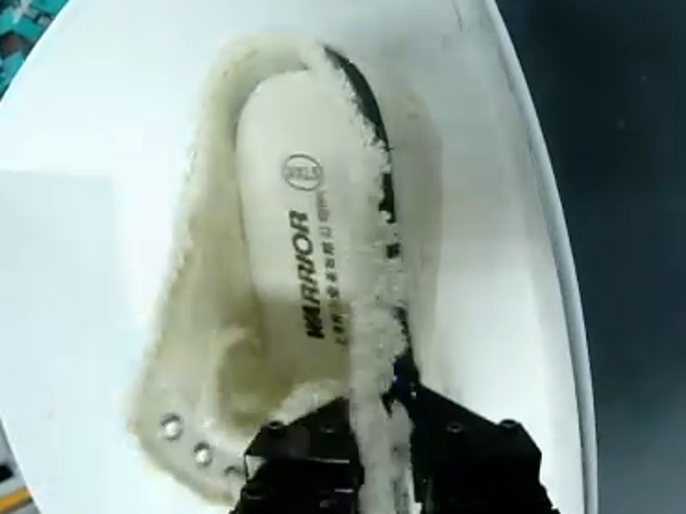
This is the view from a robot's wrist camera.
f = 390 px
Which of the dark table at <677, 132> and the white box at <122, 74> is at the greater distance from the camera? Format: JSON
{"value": "white box"}
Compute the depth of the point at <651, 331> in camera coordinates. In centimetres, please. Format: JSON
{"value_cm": 14.2}
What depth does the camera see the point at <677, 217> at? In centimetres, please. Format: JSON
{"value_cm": 13.4}
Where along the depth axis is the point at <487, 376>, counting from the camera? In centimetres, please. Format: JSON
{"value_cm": 17.6}
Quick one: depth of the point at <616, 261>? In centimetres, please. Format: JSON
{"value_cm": 14.9}
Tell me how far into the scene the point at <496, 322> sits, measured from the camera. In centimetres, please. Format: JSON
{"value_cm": 17.4}
